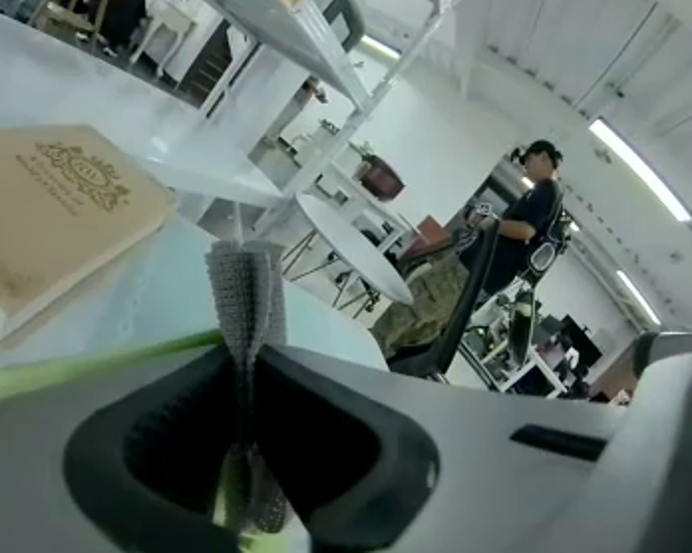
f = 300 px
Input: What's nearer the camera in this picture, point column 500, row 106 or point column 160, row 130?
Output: point column 160, row 130
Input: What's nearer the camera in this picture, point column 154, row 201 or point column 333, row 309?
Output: point column 154, row 201
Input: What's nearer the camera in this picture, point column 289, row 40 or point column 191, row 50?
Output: point column 289, row 40
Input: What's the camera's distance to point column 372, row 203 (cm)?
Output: 188.2
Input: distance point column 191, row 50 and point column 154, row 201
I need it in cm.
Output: 349.6
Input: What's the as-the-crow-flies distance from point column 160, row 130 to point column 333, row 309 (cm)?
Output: 55.3
